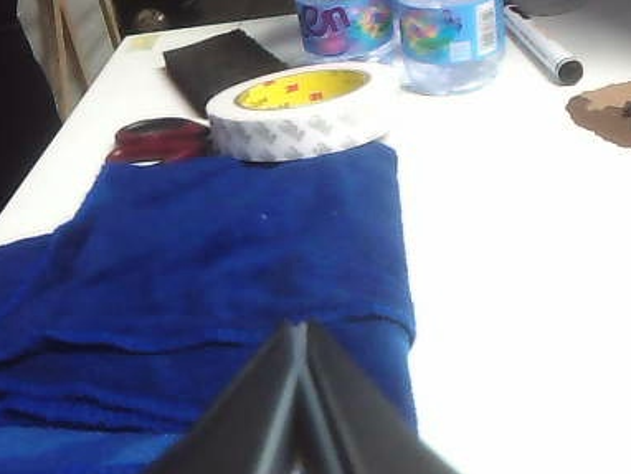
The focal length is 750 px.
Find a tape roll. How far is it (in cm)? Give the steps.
Location: (322, 108)
Edges: (212, 129), (395, 95)
Size in pixels = √((395 - 212)² + (129 - 95)²) = 186 px
Physical size ≈ 10.9 cm
Distance = focal length · physical size / size in pixels = 750 · 10.9 / 186 = 44.0 cm
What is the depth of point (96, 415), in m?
0.304
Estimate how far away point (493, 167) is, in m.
0.410
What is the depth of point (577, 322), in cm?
30.9
